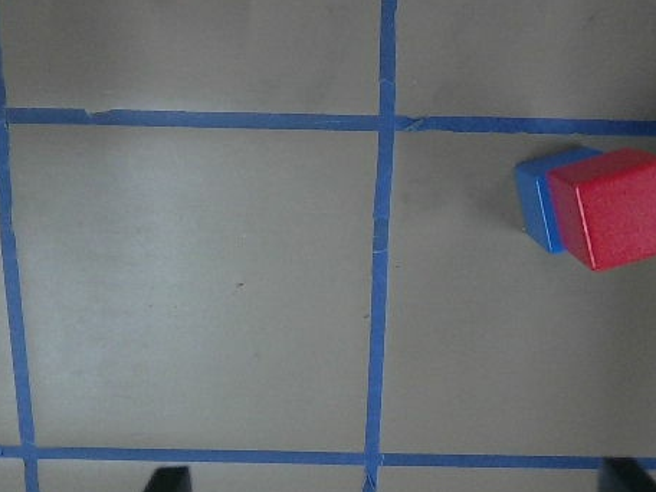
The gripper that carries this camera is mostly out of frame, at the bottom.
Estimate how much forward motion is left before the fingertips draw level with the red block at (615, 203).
7.3 inches
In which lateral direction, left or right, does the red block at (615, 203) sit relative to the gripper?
right
